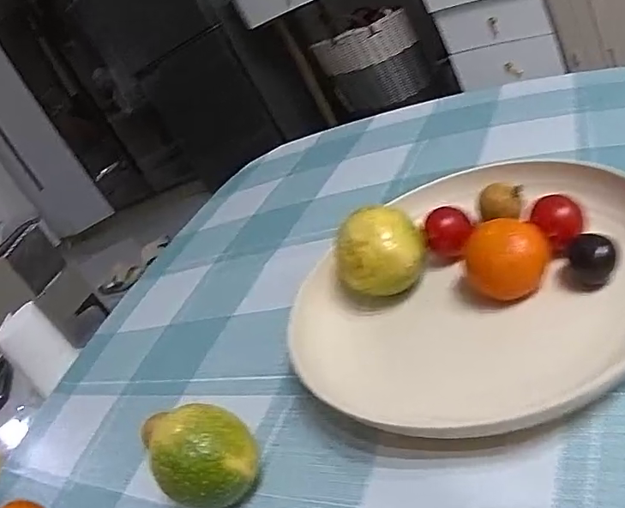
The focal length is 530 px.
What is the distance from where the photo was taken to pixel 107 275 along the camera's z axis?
241.1 centimetres

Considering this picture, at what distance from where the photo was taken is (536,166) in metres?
0.338

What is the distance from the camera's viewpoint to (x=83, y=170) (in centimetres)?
317.9

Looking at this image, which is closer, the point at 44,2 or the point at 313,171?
the point at 313,171

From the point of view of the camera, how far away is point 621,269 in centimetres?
25.4

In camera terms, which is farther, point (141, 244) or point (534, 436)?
point (141, 244)

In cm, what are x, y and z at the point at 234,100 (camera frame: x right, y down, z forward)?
(-35.2, -70.4, 230.7)

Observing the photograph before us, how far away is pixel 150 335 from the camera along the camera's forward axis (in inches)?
17.39

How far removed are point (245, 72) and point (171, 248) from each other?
1.772 meters

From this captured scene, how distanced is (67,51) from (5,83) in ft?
2.146

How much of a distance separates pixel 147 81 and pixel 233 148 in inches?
23.11

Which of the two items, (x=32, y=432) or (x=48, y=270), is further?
(x=48, y=270)

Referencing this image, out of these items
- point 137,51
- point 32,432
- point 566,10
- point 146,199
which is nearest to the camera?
point 32,432

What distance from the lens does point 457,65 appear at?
1858mm

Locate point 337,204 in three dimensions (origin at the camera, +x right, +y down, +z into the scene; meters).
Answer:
(0.023, -0.046, 0.490)

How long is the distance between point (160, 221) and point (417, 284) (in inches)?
97.95

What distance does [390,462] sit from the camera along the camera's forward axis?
0.735ft

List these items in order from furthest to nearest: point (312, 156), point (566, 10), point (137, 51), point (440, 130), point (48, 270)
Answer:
point (137, 51) > point (48, 270) > point (566, 10) > point (312, 156) > point (440, 130)

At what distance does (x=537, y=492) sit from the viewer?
17.8 cm

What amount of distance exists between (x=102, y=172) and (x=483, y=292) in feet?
10.685

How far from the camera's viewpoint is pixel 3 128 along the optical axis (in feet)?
10.384

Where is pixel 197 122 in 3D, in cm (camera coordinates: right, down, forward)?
(-55.7, -66.1, 249.2)

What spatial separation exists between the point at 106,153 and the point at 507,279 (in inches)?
124.65
